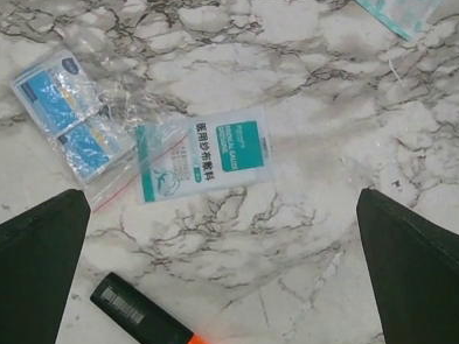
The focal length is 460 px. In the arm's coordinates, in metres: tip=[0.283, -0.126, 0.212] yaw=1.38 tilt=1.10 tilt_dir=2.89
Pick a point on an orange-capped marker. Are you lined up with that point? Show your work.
Orange-capped marker: pixel (167, 339)
Going straight down, the gripper lands at: (206, 225)
Gap right in the picture ≈ -0.026 m
Gap up in the picture ≈ -0.077 m
Picture right, in the arm's axes = (cos(yaw), sin(yaw)) = (cos(1.38), sin(1.38)) = (0.190, 0.982)
Picture up, in the arm's axes = (-sin(yaw), cos(yaw)) = (-0.982, 0.190)
Move = gap right · picture right + gap up · picture up = -0.026 · (0.190, 0.982) + (-0.077) · (-0.982, 0.190) = (0.071, -0.040) m
Target = tip + move = (0.283, -0.126) + (0.071, -0.040) = (0.354, -0.166) m
Length of the move = √(0.071² + (-0.040)²) = 0.081 m
Lined up (within 0.02 m)? 0.081 ≥ 0.02, so no
